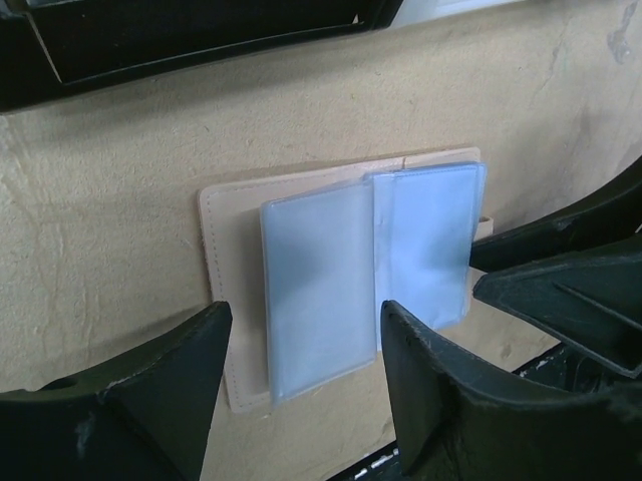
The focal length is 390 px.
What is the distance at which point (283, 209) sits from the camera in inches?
6.14

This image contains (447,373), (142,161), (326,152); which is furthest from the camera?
(326,152)

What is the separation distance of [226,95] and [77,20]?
0.062 m

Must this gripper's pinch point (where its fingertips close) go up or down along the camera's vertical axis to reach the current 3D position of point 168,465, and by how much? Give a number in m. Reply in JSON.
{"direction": "down", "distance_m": 0.025}

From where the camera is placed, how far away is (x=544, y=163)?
267 mm

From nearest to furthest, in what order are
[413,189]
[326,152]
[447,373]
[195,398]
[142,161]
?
[447,373], [195,398], [142,161], [326,152], [413,189]

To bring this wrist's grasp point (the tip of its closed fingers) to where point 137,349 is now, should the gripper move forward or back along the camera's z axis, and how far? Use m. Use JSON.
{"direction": "back", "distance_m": 0.054}

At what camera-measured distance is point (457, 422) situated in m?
0.066

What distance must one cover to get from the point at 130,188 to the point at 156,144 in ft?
0.057

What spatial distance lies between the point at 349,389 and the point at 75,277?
14.8cm

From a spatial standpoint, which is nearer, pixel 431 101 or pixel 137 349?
pixel 137 349

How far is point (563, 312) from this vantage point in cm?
18.6

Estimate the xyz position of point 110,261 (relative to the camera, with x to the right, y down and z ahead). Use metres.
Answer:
(-0.074, 0.006, 0.134)

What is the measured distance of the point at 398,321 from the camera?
0.387ft

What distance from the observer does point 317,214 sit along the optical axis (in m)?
0.165

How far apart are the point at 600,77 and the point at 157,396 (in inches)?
13.46

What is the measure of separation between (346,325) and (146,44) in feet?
0.459

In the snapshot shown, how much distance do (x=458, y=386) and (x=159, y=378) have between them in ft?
0.197

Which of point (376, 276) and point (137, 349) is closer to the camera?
point (137, 349)

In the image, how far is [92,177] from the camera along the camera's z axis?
12.5 cm

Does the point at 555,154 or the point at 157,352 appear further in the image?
the point at 555,154

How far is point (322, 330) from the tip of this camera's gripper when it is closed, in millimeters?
37

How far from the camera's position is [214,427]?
0.572 feet

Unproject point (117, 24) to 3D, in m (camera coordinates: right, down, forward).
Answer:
(-0.047, -0.050, 0.088)

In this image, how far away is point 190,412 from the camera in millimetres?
100

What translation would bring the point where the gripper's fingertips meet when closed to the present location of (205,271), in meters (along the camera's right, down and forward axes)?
(-0.039, -0.014, 0.006)

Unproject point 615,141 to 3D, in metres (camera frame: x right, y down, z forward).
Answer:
(0.237, -0.084, 0.315)
